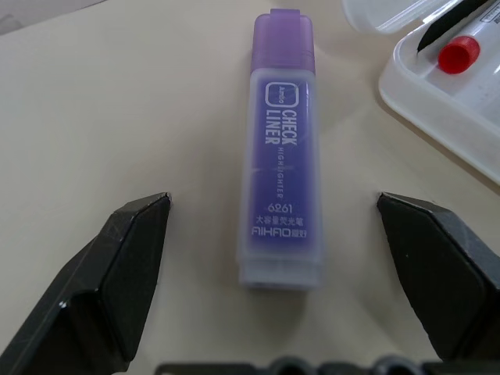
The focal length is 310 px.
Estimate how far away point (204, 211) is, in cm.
10.2
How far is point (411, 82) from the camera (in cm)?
10.9
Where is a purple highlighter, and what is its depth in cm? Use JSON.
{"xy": [280, 245], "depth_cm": 8.1}
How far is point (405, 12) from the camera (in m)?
0.118
